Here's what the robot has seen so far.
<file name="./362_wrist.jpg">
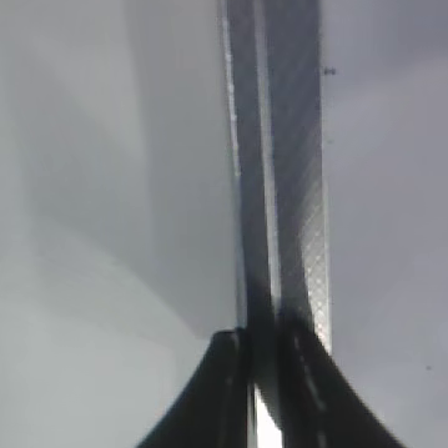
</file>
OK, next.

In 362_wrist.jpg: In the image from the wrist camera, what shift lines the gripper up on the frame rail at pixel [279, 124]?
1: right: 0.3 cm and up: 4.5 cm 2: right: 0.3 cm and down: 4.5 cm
1
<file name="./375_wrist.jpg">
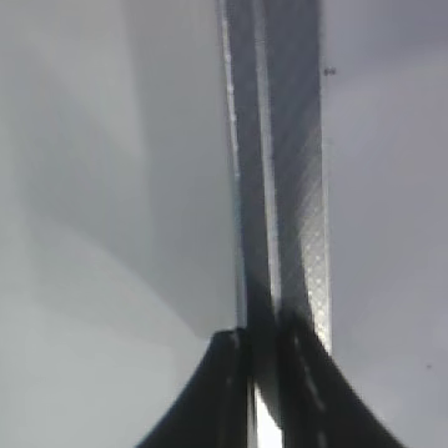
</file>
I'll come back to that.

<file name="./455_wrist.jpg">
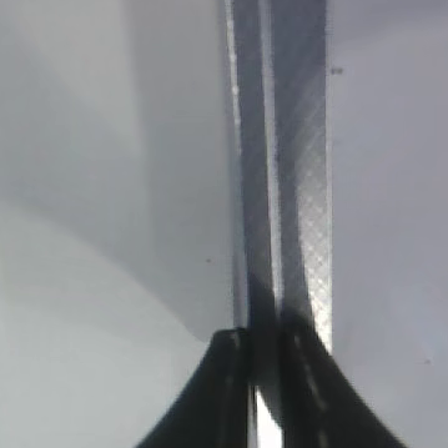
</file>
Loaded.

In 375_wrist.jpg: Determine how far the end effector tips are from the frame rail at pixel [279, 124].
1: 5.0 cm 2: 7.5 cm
1
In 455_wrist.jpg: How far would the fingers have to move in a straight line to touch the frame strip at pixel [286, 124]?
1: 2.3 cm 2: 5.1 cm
2
